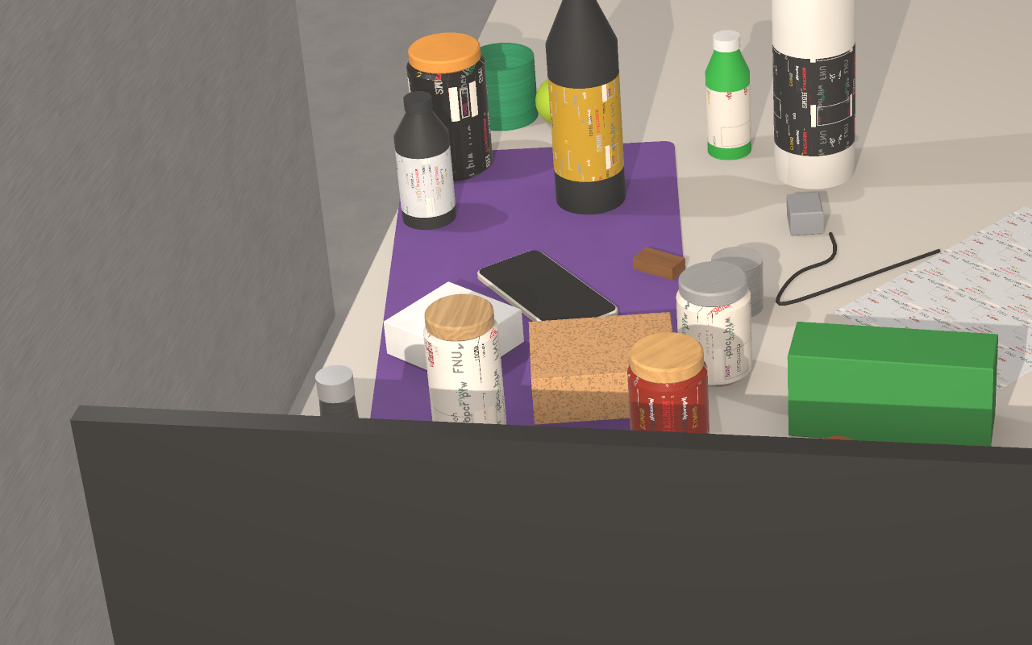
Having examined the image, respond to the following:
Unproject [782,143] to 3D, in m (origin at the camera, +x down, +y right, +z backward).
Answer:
(-0.193, 0.289, -2.592)

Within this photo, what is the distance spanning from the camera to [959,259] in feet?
8.03

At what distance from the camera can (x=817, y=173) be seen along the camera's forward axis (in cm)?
258.8

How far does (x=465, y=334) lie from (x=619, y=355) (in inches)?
6.88

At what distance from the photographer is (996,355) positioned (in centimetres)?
213.7

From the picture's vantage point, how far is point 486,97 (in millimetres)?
2649

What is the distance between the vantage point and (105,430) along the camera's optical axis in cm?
173.7

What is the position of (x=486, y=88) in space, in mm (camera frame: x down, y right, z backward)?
(-259, -33, -2648)

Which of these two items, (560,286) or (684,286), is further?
(560,286)

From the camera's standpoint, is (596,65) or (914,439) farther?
(596,65)

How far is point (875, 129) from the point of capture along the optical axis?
271.1 centimetres

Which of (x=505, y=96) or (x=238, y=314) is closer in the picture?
(x=505, y=96)

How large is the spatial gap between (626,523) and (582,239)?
0.87m

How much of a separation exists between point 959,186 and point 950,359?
0.50m

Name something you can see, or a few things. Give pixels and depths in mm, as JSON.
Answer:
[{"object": "jar", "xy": [463, 360], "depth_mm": 2144}, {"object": "phone", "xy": [544, 289], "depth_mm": 2434}]

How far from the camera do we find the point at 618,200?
258.8cm

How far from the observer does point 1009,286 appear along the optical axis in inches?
94.21

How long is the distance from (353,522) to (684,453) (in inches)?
10.07
